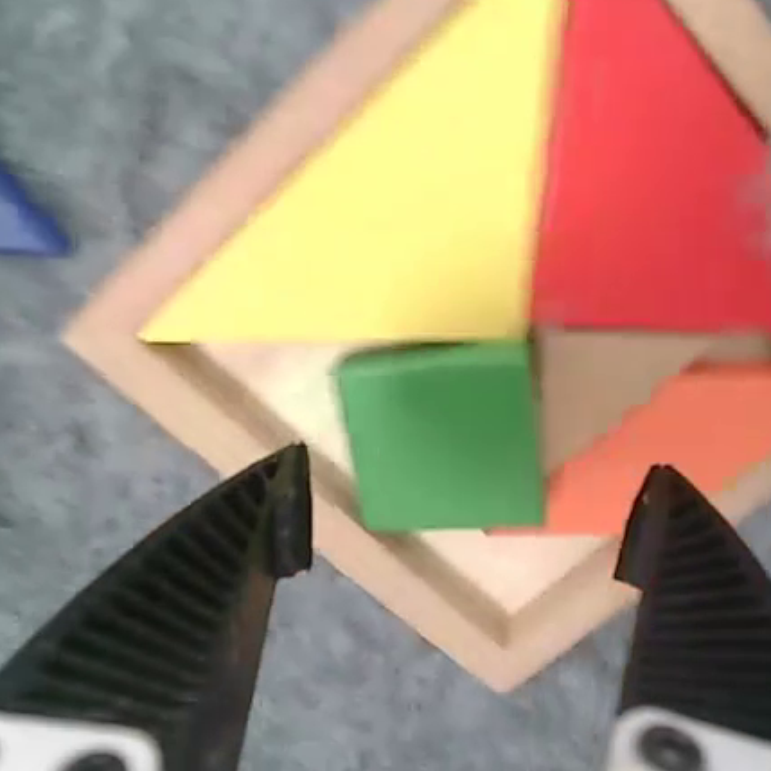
> To crop this photo so the red triangle at column 656, row 229 stays in but the green square is cut off, which side should I trim from, left or right?
Left.
> If the robot collected items in top-down order as shown in the photo, which of the green square or the yellow triangle at column 396, row 238 would be collected earlier?
The yellow triangle.
> A lid slides in horizontally and hides the green square only after hiding the red triangle at column 656, row 229. From which side of the image does it enter: left or right?
Right.
> Going from the top of the image toward the bottom, which do you get to later: the green square or the yellow triangle at column 396, row 238?
The green square.
